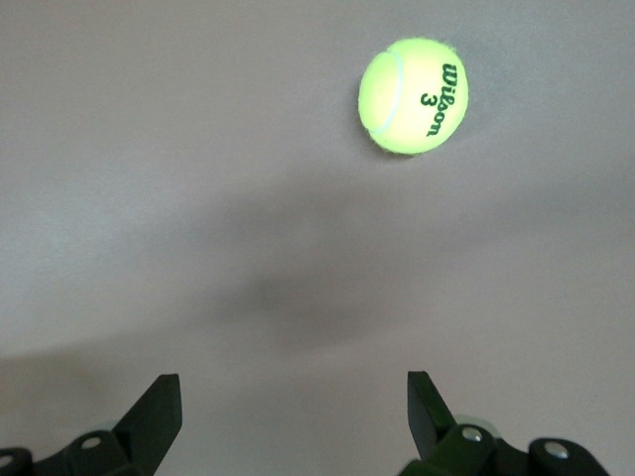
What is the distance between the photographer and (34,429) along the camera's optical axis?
1.270ft

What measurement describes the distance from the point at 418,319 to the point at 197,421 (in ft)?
0.748

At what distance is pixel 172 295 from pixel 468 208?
0.832 ft

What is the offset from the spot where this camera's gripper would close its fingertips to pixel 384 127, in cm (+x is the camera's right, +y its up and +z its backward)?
(5.0, 12.8, -6.9)

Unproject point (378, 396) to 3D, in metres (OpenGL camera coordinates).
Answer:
(0.051, -0.135, -0.330)

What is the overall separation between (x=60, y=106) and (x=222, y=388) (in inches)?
10.77

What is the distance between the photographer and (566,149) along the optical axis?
267mm

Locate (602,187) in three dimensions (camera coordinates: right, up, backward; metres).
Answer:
(0.201, 0.037, -0.270)

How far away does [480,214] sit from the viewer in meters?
0.284

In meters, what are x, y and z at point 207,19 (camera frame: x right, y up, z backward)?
(-0.081, 0.160, -0.276)

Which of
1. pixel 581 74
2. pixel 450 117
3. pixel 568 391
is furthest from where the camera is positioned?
pixel 568 391

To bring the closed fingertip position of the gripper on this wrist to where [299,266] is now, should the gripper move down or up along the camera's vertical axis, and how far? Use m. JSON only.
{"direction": "up", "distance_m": 0.038}

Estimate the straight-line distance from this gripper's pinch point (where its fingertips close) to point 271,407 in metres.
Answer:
0.207

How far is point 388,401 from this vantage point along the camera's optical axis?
330 millimetres

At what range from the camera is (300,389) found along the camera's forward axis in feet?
1.111

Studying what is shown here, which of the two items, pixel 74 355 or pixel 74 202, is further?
pixel 74 355

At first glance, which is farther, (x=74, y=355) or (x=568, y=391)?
(x=74, y=355)

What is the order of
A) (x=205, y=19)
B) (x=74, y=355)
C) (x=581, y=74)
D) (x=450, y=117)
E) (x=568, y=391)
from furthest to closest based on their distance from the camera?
(x=74, y=355) → (x=568, y=391) → (x=205, y=19) → (x=581, y=74) → (x=450, y=117)

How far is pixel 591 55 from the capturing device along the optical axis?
25.2 cm

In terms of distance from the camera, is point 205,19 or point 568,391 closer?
point 205,19

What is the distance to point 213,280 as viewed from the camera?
0.324m

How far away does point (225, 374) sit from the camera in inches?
13.55

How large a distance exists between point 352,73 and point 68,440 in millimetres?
440

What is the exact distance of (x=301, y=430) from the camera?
34.9cm

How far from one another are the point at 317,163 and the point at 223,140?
74 millimetres

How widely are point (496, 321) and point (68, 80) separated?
0.386m

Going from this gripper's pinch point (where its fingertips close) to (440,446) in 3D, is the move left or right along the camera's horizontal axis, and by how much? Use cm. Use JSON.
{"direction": "right", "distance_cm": 4.3}
